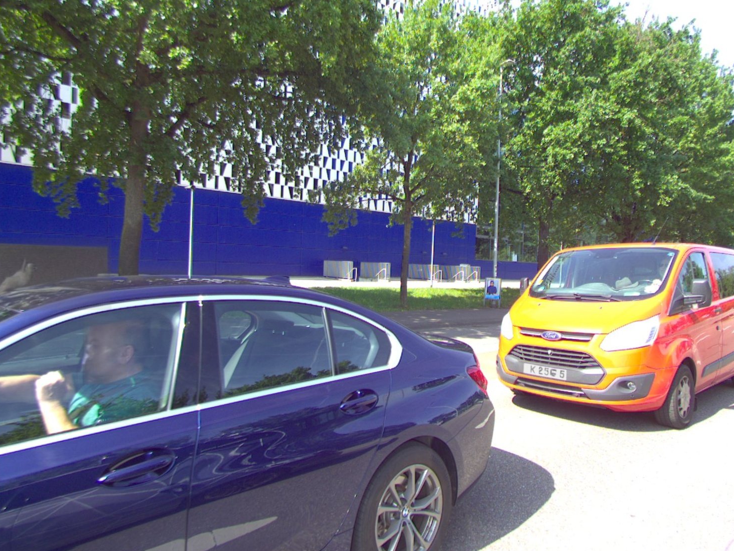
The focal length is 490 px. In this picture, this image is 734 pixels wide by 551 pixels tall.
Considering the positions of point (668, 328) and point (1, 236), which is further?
point (1, 236)

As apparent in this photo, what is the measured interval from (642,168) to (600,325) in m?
19.8

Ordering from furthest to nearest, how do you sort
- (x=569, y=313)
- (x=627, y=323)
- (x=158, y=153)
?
(x=158, y=153) → (x=569, y=313) → (x=627, y=323)

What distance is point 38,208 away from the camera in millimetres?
23029

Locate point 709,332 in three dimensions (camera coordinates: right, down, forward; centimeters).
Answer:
(373, 60, 538)

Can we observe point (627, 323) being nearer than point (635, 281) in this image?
Yes

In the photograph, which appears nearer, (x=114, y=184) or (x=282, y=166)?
(x=282, y=166)

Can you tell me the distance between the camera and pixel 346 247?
3415 centimetres

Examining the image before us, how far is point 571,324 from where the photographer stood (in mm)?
5082

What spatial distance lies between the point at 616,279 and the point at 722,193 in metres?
27.2

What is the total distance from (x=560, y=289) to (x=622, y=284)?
657 millimetres

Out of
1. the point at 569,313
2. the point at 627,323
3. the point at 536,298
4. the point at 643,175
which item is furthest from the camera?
the point at 643,175

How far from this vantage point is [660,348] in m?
4.78

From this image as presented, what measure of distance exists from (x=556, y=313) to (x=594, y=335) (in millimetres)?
505

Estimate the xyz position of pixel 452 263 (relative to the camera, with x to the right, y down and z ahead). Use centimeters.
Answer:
(727, -99, 4183)

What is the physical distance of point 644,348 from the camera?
4.74 meters

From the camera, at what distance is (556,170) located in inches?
860

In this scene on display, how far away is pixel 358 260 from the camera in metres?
35.3

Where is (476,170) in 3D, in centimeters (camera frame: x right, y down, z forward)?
(413, -378, 1858)

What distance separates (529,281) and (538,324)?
4.60 ft

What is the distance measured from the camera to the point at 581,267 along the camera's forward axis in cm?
709

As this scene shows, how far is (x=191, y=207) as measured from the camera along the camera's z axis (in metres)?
27.5

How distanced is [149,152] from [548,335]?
10633mm
